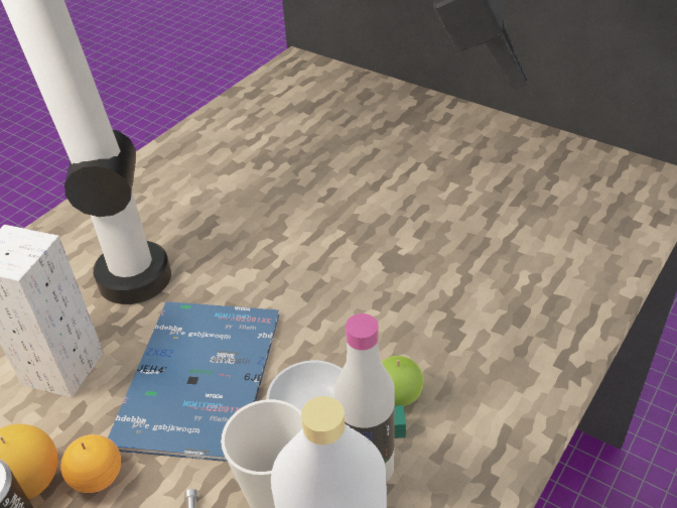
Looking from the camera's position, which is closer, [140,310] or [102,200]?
[102,200]

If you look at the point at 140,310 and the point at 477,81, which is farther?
the point at 477,81

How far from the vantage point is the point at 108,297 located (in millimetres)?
1066

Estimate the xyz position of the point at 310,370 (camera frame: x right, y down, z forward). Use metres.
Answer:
(-0.033, 0.141, 0.946)

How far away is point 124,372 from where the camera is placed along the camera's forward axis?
38.69 inches

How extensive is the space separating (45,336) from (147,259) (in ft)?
0.692

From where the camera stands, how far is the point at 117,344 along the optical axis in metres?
1.018

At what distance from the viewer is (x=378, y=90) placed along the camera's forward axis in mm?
1453

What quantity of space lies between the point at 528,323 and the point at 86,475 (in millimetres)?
561

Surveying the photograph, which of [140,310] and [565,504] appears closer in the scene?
[140,310]

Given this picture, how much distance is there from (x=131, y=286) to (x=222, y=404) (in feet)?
0.744

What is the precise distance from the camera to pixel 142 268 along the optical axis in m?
1.062

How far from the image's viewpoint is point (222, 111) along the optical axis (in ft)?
4.661

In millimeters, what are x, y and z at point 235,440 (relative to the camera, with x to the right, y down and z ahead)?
(-105, 190, 797)

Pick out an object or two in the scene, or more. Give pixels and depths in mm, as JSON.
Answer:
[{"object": "box", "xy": [35, 308], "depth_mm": 858}, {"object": "bottle", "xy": [368, 388], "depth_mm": 741}, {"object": "book", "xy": [193, 379], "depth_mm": 956}, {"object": "cup", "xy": [259, 446], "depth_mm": 832}]

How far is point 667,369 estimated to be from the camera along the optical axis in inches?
74.42

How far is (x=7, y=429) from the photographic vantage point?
32.98 inches

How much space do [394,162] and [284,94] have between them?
0.975 ft
